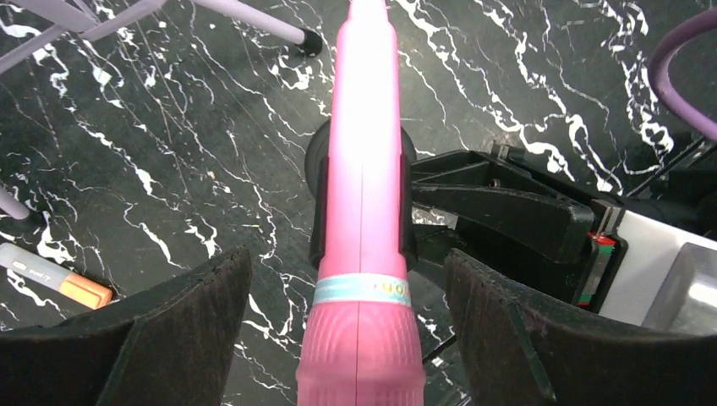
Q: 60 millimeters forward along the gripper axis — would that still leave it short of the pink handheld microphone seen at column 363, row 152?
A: nope
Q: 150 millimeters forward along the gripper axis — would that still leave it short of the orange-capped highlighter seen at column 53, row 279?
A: nope
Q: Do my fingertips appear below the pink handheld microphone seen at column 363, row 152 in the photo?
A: yep
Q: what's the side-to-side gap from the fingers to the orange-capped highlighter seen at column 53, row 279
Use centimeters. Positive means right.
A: -31
